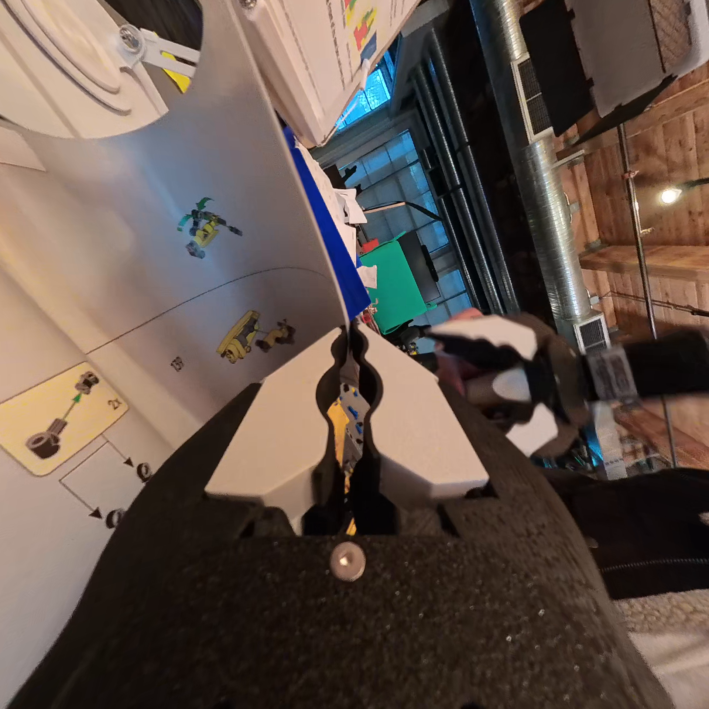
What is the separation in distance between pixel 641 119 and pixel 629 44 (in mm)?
2815

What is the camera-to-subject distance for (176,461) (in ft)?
0.231

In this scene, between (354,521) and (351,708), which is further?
(354,521)

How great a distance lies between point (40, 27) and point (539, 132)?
3808mm

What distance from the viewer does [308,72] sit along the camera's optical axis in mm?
228

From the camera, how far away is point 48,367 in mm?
98

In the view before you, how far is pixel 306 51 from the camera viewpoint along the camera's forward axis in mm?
209

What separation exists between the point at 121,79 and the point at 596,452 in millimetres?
5235

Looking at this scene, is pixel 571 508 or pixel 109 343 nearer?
pixel 109 343

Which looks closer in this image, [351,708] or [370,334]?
[351,708]

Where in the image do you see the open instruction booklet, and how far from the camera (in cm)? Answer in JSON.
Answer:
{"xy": [230, 237], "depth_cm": 15.6}

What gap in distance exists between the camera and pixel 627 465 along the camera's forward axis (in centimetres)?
416.1

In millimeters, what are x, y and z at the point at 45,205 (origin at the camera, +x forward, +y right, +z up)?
(126, -131, 63)

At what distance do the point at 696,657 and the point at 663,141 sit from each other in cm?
391.1

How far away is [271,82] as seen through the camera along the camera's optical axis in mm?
197

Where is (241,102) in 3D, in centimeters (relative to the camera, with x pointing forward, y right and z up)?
(11.5, -4.4, 9.7)

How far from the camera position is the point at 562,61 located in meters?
0.595

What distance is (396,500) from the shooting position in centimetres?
7.1
